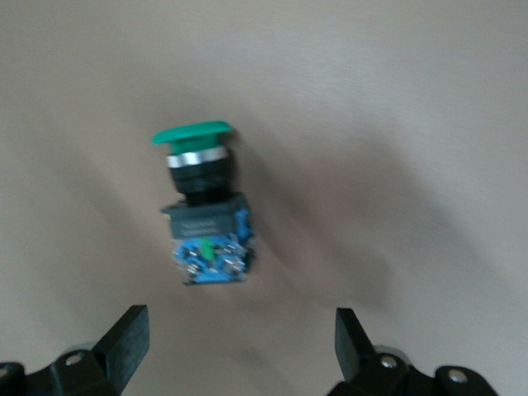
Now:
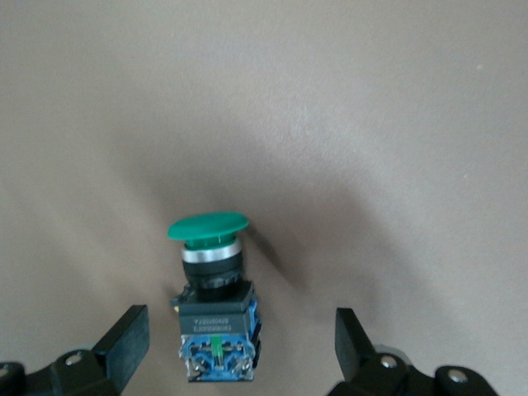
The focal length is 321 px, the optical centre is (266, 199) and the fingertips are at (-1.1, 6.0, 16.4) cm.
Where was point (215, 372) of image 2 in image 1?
[208, 274]
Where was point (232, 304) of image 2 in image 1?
[217, 206]
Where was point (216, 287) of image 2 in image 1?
[202, 190]
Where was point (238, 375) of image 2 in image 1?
[230, 277]
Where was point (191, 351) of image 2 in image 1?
[183, 255]
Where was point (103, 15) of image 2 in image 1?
out of view
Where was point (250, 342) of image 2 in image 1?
[238, 244]
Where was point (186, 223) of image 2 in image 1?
[170, 130]
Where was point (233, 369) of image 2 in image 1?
[224, 270]
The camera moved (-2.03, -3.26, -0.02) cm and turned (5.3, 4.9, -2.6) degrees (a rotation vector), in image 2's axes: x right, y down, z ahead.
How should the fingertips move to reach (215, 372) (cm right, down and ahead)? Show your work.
Same point in image 1: (208, 274)
Lens distortion: small
Corrected for the turn = (208, 274) rotated by (-5.3, -4.9, 2.6) degrees = (173, 304)
Shift in y = 304 - 372 = -68 px
Pixels from centre = 304 - 199 = 105 px
Depth = (focal length × move down - pixels from centre × move ahead) / shift = (321 × (-3.26) - 105 × (-0.02)) / (-68) = (-1046.46 - (-2.1)) / (-68) = -1044.36 / (-68) = 15.4 cm
Right of the camera = (x - centre x) × depth / focal length = (215 - 266) × 15.4 / 321 = -2.4 cm
Down from the camera = (y - centre y) × depth / focal length = (372 - 199) × 15.4 / 321 = 8.3 cm
From the fingertips = (right, down, depth) - fingertips = (-2.4, 8.3, 15.4) - (-1.1, 6.0, 16.4) = (-1.3, 2.3, -1.0) cm
Between the fingers? no
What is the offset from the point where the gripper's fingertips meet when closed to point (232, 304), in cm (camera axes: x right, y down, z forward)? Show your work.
Same point in image 1: (217, 206)
Lens distortion: small
Corrected for the turn = (217, 206) rotated by (-5.3, -4.9, 2.6) degrees = (187, 233)
Shift in y = 233 - 304 = -71 px
Pixels from centre = 233 - 199 = 34 px
Depth = (focal length × move down - pixels from centre × move ahead) / shift = (321 × (-3.26) - 34 × (-0.02)) / (-71) = (-1046.46 - (-0.68)) / (-71) = -1045.78 / (-71) = 14.7 cm
Right of the camera = (x - centre x) × depth / focal length = (232 - 266) × 14.7 / 321 = -1.6 cm
Down from the camera = (y - centre y) × depth / focal length = (304 - 199) × 14.7 / 321 = 4.8 cm
From the fingertips = (right, down, depth) - fingertips = (-1.6, 4.8, 14.7) - (-1.1, 6.0, 16.4) = (-0.5, -1.2, -1.7) cm
Between the fingers? maybe
